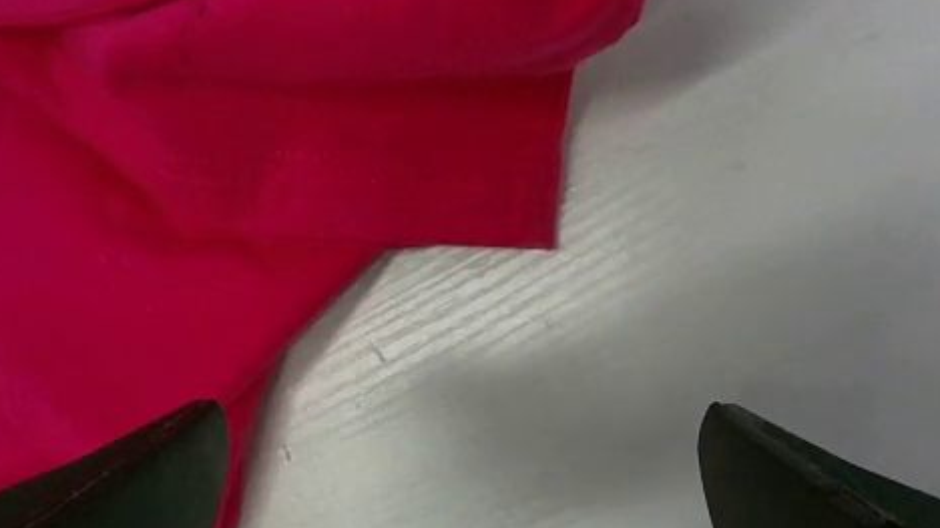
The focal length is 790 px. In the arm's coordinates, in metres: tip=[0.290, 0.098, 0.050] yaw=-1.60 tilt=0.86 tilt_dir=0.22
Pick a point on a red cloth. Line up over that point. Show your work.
Red cloth: pixel (153, 81)
Going straight down, the gripper lands at: (505, 376)
Error right in the image ≈ -0.069 m
Error up in the image ≈ 0.067 m
Image right, in the arm's axes = (cos(yaw), sin(yaw)) = (cos(-1.60), sin(-1.60)) = (-0.029, -1.000)
Image up, in the arm's axes = (-sin(yaw), cos(yaw)) = (1.000, -0.029)
Move = error right · image right + error up · image up = -0.069 · (-0.029, -1.000) + 0.067 · (1.000, -0.029) = (0.069, 0.067) m
Goal = tip + move = (0.290, 0.098) + (0.069, 0.067) = (0.359, 0.165) m
Length of the move = √(0.069² + 0.067²) = 0.096 m
Lined up to begin with (within 0.02 m)? 0.096 ≥ 0.02, so no
